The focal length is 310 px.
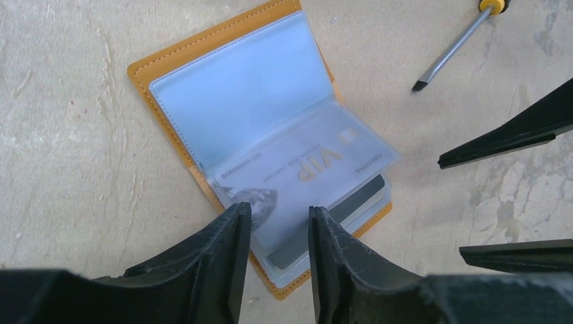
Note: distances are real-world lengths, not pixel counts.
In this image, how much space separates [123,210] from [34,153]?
0.153 feet

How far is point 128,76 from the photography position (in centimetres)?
15.7

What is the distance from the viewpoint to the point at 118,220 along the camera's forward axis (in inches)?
6.30

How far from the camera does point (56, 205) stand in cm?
14.9

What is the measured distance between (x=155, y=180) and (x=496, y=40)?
291 mm

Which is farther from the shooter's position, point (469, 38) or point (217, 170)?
point (469, 38)

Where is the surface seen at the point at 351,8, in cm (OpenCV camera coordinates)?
(4.3, -10.2, 20.2)

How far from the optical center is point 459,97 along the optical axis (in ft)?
0.804

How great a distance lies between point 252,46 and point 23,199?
0.431 ft

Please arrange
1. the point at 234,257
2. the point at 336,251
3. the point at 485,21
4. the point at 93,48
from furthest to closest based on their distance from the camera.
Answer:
the point at 485,21
the point at 93,48
the point at 234,257
the point at 336,251

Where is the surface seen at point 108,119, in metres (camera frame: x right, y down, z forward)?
(-0.089, -0.021, 0.155)

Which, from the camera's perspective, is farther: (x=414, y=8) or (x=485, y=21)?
(x=485, y=21)

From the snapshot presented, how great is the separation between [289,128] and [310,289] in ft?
0.359

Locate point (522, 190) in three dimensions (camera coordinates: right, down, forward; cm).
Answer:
(22.8, 2.7, 28.6)

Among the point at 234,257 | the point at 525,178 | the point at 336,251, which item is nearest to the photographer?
the point at 336,251

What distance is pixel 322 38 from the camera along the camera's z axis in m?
0.195

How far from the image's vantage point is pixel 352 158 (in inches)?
6.59

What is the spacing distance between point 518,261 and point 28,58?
244 mm

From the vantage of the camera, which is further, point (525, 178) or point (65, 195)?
point (525, 178)

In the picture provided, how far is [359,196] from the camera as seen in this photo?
17.9 centimetres

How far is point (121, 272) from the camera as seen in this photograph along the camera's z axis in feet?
0.533

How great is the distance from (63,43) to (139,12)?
1.50 inches

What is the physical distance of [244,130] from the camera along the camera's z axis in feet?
0.562
